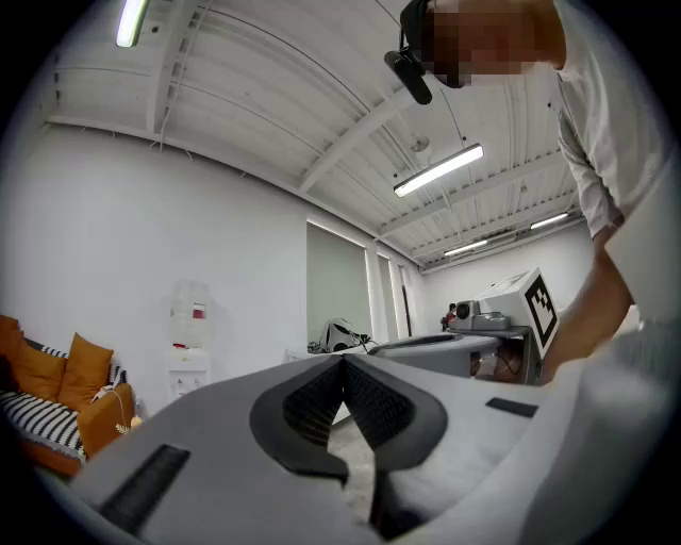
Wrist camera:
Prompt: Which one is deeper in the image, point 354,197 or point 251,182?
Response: Point 354,197.

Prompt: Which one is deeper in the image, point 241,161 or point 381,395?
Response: Point 241,161.

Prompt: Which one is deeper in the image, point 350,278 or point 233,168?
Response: Point 350,278.

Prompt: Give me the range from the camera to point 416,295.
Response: 448 cm.

